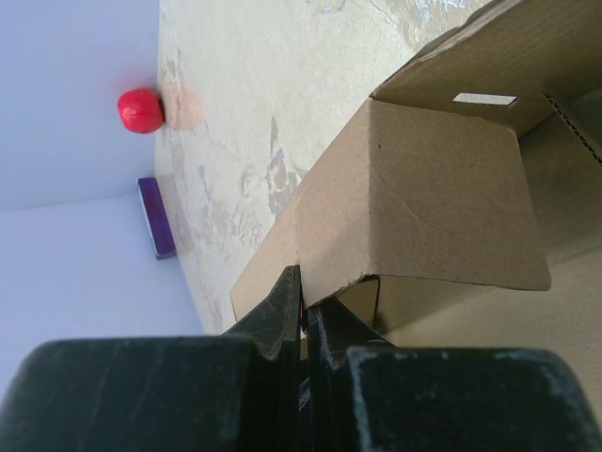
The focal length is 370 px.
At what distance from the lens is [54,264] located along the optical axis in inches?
30.29

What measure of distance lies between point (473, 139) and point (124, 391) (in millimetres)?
101

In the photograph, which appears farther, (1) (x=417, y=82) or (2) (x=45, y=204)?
(2) (x=45, y=204)

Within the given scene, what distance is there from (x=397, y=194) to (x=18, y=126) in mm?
772

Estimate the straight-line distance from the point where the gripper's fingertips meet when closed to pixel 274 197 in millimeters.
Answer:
216

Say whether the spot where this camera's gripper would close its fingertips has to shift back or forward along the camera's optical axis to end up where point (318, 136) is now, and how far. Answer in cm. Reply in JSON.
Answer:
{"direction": "forward", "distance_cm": 12.4}

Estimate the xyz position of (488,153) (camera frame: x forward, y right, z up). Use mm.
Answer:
(101, 50, 21)

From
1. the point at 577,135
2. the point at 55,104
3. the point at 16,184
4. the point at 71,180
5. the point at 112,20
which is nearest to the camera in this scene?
the point at 577,135

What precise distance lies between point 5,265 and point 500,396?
94.6 cm

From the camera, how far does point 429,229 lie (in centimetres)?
8.8

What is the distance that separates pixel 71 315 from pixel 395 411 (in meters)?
0.867

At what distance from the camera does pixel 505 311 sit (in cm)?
17.4

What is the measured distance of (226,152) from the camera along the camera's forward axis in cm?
43.8

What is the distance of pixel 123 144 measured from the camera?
0.764m

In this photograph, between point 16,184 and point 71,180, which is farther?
point 71,180

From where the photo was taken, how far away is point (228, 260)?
1.703 ft

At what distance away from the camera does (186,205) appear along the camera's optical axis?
0.662 metres

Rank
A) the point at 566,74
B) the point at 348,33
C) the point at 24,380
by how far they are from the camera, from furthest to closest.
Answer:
1. the point at 348,33
2. the point at 566,74
3. the point at 24,380

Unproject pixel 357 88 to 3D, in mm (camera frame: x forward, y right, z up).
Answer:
(227, 30, 88)

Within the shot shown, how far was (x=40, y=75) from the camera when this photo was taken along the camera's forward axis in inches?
22.55

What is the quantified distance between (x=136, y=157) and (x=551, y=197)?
2.727ft

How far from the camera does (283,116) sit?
30.9cm

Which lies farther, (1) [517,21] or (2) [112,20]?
(2) [112,20]

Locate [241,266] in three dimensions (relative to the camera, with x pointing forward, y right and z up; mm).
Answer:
(480, -87, -44)

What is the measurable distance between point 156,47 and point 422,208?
2.178ft

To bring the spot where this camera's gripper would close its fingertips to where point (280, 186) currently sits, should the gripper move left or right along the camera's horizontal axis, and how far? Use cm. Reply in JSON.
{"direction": "left", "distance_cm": 2.4}

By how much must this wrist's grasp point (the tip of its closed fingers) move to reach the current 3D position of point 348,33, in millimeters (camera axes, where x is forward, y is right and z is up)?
(74, 26, 138)
